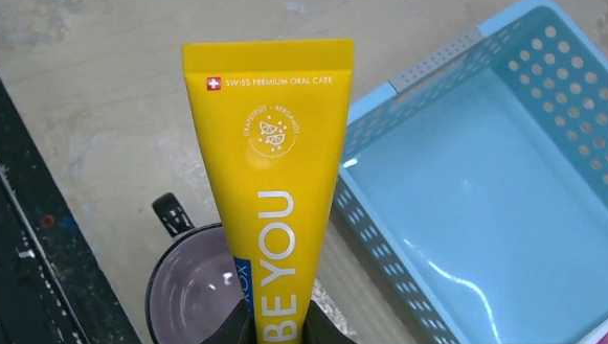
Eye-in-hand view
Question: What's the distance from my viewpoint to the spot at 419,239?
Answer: It's about 36.0 centimetres away.

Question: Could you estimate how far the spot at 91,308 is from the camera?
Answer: 32.0 centimetres or so.

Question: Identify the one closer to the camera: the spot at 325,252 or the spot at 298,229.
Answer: It looks like the spot at 298,229 is nearer.

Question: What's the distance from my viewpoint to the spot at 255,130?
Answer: Approximately 11.8 centimetres.

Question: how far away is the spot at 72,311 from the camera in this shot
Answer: I'd estimate 31.8 centimetres.

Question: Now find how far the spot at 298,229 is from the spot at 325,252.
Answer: Roughly 23.8 centimetres.

